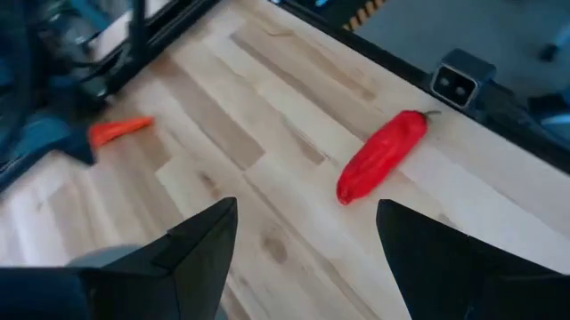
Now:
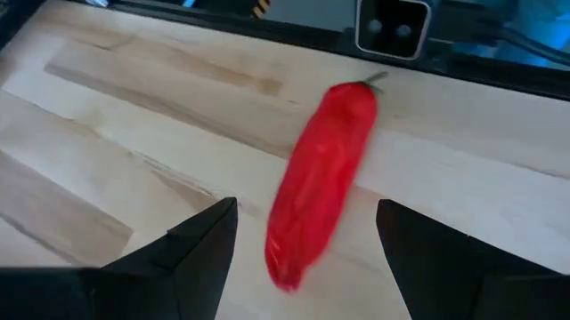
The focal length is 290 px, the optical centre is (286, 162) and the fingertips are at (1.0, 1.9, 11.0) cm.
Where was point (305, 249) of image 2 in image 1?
[356, 190]
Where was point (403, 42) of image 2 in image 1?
[459, 96]
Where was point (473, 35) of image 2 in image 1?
[504, 107]
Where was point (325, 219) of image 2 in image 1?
[372, 180]
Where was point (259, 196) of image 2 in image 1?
[341, 157]
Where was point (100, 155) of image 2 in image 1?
[254, 103]
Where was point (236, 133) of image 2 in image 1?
[338, 116]
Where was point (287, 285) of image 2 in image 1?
[343, 200]
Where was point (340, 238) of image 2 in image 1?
[377, 193]
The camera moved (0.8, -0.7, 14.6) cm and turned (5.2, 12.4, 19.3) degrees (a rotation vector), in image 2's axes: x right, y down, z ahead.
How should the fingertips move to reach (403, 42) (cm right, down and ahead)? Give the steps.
In image 1: (459, 96)
Lens distortion: small
With the camera's turn undone = (459, 96) rotated by (-5.2, -12.4, -19.3) degrees = (358, 90)
Shift in y = 90 - 42 = 48 px
Pixels from centre = 90 - 162 = -72 px
Depth = (focal length * move down - pixels from centre * move ahead) / shift = (290 * (-0.7) - (-72) * 14.6) / 48 = (-203 - (-1051.2)) / 48 = 848.2 / 48 = 17.7 cm
Right of the camera = (x - centre x) * depth / focal length = (403 - 286) * 17.7 / 290 = 7.1 cm
Down from the camera = (y - centre y) * depth / focal length = (42 - 162) * 17.7 / 290 = -7.3 cm
Offset = (right, down, depth) - fingertips = (7.1, -7.3, 17.7) - (1.0, 1.9, 11.0) = (6.1, -9.2, 6.7) cm
Between the fingers? no
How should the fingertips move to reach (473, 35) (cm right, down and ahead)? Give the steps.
In image 1: (504, 107)
Lens distortion: small
With the camera's turn undone = (504, 107) rotated by (-5.2, -12.4, -19.3) degrees = (395, 88)
Shift in x = 395 - 473 = -78 px
Pixels from centre = 395 - 286 = 109 px
Depth = (focal length * move right - pixels from centre * move ahead) / shift = (290 * 0.8 - 109 * 14.6) / (-78) = (232 - 1591.4) / (-78) = -1359.4 / (-78) = 17.4 cm
Right of the camera ~ 11.4 cm
Down from the camera ~ -7.8 cm
Offset = (right, down, depth) - fingertips = (11.4, -7.8, 17.4) - (1.0, 1.9, 11.0) = (10.4, -9.7, 6.4) cm
Between the fingers? no
